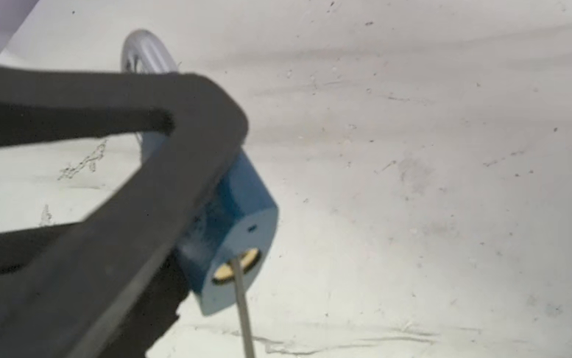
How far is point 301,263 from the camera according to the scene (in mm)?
308

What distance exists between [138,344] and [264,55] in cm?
29.8

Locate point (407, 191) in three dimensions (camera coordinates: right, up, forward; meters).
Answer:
(0.073, -0.006, 0.305)

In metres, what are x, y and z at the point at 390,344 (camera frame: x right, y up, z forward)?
(0.056, -0.084, 0.278)

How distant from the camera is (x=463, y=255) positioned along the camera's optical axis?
0.283 metres

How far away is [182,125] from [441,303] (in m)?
0.230

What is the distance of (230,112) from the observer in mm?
93

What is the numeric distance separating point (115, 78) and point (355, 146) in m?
0.251

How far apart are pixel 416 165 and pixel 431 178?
0.039ft

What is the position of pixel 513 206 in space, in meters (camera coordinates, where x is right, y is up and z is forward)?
(0.126, -0.014, 0.285)

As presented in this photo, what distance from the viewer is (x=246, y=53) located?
0.379m

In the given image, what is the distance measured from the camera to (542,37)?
1.030 ft

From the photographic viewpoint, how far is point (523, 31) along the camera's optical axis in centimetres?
31.9

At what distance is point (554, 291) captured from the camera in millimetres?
265

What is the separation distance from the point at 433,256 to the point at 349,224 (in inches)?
2.04

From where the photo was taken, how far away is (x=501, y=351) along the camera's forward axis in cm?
26.3

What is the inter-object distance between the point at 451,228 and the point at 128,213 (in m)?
0.251

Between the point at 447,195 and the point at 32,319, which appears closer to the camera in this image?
the point at 32,319

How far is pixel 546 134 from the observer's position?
293 mm
